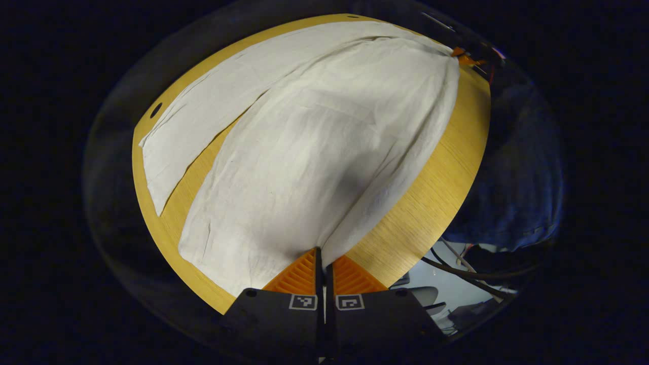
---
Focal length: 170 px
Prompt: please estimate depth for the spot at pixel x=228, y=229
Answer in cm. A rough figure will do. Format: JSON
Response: {"value_cm": 13}

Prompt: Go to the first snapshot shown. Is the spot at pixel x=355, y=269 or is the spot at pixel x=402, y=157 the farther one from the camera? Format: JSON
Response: {"value": "spot at pixel x=402, y=157"}

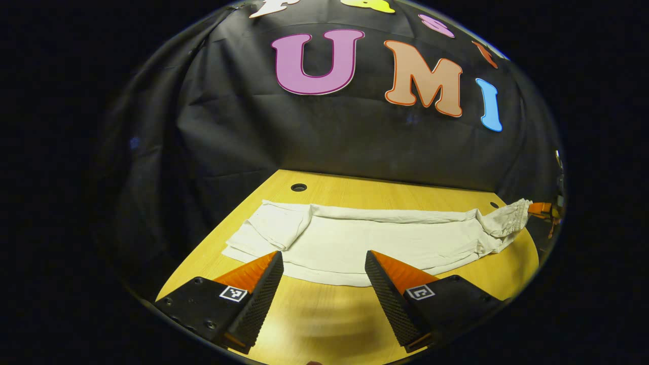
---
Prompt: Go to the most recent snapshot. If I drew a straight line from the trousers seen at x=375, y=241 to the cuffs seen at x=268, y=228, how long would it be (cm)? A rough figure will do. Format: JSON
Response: {"value_cm": 24}

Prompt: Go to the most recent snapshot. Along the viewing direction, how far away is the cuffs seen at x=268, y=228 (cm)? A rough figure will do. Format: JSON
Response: {"value_cm": 35}

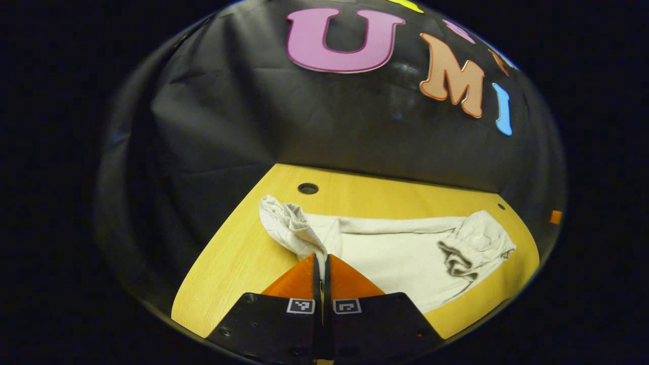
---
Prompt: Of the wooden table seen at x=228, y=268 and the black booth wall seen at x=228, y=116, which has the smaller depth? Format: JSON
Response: {"value": "wooden table"}

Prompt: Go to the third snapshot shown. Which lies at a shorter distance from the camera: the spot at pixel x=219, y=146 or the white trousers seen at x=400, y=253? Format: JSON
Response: {"value": "white trousers seen at x=400, y=253"}

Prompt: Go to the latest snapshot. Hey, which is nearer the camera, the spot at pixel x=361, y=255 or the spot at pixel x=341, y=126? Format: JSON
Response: {"value": "spot at pixel x=361, y=255"}

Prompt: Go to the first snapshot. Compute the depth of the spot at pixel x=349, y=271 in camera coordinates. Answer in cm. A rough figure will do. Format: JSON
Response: {"value_cm": 10}

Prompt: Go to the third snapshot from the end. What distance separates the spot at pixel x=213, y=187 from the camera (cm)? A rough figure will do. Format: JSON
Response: {"value_cm": 13}

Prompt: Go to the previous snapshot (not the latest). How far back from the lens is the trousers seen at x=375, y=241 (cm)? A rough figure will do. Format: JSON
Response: {"value_cm": 33}

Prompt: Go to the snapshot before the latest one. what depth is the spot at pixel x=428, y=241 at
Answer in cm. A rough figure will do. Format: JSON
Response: {"value_cm": 31}

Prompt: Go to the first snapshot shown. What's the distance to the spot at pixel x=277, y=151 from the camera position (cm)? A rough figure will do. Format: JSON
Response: {"value_cm": 14}

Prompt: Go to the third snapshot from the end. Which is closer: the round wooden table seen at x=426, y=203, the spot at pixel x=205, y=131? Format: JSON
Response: {"value": "round wooden table seen at x=426, y=203"}

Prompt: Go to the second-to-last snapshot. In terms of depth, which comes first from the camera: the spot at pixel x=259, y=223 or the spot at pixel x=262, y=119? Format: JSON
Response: {"value": "spot at pixel x=259, y=223"}

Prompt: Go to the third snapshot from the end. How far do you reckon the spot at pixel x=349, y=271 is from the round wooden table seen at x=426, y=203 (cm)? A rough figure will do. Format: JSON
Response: {"value_cm": 9}

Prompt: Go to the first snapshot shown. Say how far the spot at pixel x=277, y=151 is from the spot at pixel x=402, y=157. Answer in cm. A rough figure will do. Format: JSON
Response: {"value_cm": 11}

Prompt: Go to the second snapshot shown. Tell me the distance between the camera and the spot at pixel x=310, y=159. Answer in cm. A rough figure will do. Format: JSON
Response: {"value_cm": 61}

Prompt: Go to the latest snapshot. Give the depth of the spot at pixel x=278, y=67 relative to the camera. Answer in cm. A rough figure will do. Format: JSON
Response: {"value_cm": 31}

